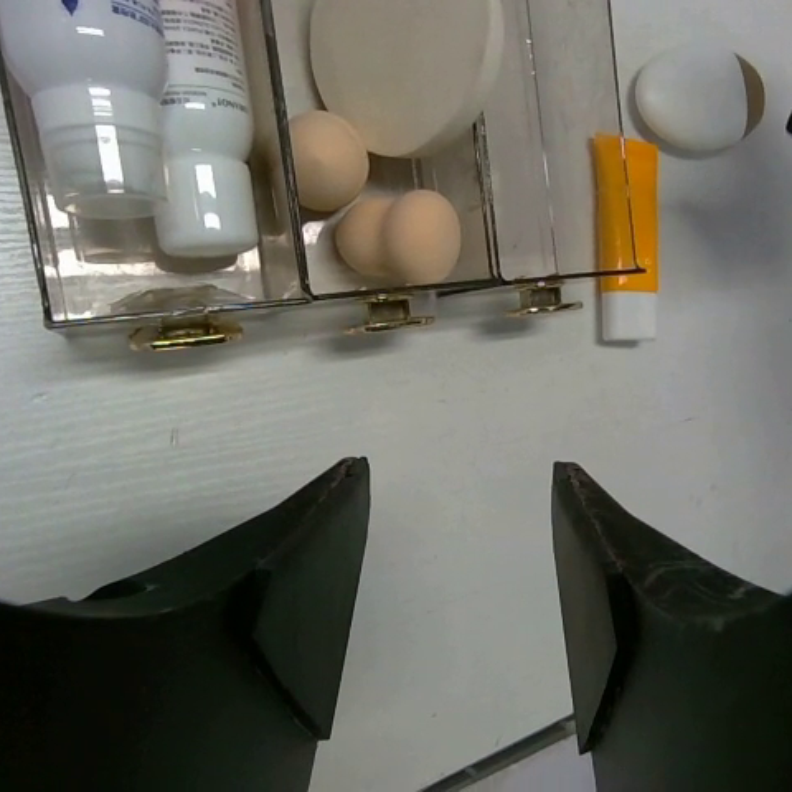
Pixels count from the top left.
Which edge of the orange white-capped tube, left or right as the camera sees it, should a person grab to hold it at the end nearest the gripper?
left
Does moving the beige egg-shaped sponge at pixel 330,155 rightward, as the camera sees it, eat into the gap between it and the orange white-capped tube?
yes
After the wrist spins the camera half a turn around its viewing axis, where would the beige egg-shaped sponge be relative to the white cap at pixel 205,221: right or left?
left
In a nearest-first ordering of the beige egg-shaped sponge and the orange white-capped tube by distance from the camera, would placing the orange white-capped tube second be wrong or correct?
correct
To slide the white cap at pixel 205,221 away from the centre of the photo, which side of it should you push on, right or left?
right
